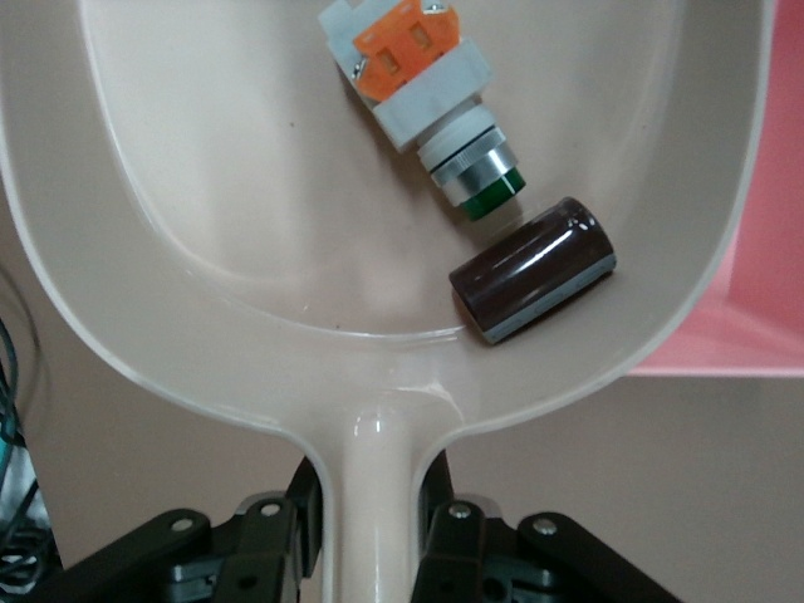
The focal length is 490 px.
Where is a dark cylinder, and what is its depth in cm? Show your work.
Pixel: (534, 269)
Endpoints: (466, 313), (600, 226)
Size in the image = √((600 - 466)² + (313 - 226)²) = 160 px
True size ≈ 5.4 cm
Distance = focal length × true size / size in the image = 490 × 5.4 / 160 = 16.5 cm
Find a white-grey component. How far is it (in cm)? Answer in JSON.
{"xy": [421, 93], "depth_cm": 16.6}
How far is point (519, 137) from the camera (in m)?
0.188
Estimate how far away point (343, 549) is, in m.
0.130
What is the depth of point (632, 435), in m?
0.380
